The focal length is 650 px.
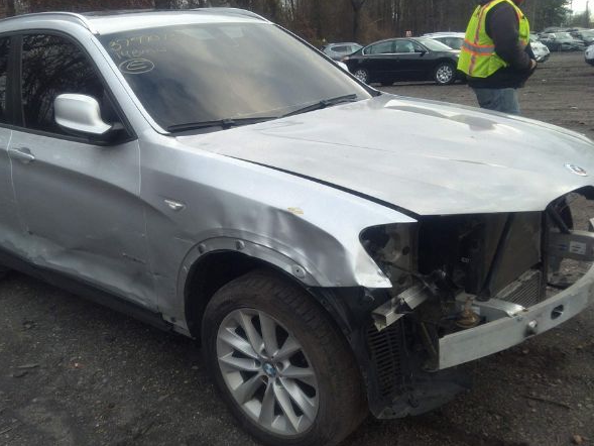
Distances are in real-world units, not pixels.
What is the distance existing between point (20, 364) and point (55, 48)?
1.83m

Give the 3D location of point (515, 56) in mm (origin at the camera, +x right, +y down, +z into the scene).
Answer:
(1705, -1301, 5123)

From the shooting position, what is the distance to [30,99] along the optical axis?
3.75 meters

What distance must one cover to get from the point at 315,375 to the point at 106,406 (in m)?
1.33

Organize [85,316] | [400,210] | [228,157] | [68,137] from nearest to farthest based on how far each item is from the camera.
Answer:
[400,210] < [228,157] < [68,137] < [85,316]

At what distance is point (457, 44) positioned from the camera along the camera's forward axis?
21949 millimetres

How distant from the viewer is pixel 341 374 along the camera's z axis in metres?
2.43

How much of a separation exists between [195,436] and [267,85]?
1906 mm

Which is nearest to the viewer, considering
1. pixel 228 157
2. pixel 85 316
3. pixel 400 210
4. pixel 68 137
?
pixel 400 210

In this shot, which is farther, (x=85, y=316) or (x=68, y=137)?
(x=85, y=316)

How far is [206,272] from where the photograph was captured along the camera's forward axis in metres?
2.90

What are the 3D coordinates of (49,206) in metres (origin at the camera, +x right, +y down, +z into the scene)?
(-1.37, -0.09, 3.54)

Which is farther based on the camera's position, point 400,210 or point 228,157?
point 228,157

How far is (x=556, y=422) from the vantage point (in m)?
2.90

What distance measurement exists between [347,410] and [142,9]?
2.98m

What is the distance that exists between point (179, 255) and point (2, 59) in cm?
213

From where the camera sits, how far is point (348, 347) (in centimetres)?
243

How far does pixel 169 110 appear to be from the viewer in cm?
315

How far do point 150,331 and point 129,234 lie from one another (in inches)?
43.5

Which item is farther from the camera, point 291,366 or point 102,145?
point 102,145

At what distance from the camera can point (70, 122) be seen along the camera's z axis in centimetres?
305

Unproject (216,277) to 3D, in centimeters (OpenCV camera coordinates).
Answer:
(-37, 25, 296)

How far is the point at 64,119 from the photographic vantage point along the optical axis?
3070 mm
